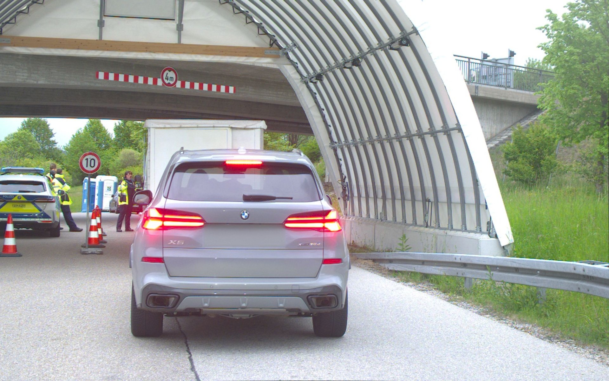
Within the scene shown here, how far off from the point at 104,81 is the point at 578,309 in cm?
2752

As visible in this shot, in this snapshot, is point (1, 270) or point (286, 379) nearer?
point (286, 379)

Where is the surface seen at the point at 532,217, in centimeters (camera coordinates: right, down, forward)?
(403, 54, 1902)

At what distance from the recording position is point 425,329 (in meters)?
11.0

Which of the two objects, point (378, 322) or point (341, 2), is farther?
point (341, 2)

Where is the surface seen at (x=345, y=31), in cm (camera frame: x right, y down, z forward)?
(87, -313, 2217)

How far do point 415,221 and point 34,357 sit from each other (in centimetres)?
1430

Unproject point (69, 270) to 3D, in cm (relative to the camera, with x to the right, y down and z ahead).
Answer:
(-364, 130, 1695)

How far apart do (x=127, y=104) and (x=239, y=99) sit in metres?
5.48

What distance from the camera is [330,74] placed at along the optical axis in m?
25.3

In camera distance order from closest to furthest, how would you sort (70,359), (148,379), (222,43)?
(148,379) → (70,359) → (222,43)

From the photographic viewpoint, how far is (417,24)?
18495mm

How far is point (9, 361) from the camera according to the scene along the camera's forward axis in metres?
8.75

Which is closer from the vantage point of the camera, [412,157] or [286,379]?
[286,379]

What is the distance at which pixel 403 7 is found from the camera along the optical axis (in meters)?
18.6

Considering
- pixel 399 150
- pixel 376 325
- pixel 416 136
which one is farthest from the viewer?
pixel 399 150

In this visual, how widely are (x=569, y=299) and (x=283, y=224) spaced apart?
4.74 meters

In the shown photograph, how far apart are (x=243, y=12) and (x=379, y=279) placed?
12460mm

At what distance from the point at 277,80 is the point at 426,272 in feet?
89.0

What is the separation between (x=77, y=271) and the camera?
16.7 metres

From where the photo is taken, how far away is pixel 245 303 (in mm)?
9085

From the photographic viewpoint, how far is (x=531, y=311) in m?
12.5

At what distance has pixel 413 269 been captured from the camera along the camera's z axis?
56.9ft
